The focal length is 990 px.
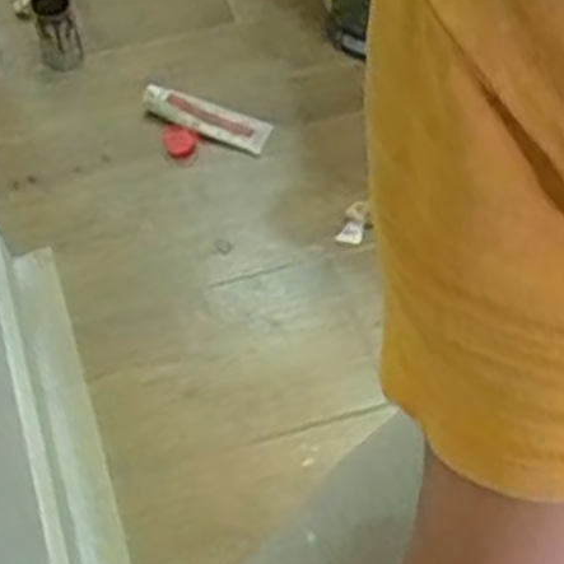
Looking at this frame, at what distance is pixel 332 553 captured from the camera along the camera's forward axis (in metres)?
0.450

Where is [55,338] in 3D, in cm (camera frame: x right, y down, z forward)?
(-24.4, 6.1, 106.3)

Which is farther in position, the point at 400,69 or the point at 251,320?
the point at 251,320

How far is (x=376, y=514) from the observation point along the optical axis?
45.3 centimetres

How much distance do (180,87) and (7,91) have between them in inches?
8.63

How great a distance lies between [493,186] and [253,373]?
2.842 feet

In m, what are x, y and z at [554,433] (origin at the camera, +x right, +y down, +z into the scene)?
(0.072, 0.040, 0.256)

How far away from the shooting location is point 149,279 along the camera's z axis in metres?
1.140

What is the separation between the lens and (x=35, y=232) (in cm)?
116.1

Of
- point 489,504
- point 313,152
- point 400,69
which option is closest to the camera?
point 400,69

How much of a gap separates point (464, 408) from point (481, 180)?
0.274 feet

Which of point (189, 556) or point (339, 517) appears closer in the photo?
point (339, 517)

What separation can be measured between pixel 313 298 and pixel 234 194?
175 mm

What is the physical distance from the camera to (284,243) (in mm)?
1173

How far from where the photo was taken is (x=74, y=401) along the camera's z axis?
102.5cm

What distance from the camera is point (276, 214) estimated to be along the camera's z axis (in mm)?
1199

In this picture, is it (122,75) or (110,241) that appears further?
(122,75)

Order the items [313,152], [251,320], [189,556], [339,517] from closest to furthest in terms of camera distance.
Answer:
1. [339,517]
2. [189,556]
3. [251,320]
4. [313,152]

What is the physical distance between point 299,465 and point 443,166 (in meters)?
0.805

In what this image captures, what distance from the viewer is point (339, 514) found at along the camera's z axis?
46.6 cm

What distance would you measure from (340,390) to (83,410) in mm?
272

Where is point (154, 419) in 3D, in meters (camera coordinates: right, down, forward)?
(-0.134, 0.145, 1.029)

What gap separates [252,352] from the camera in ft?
3.586
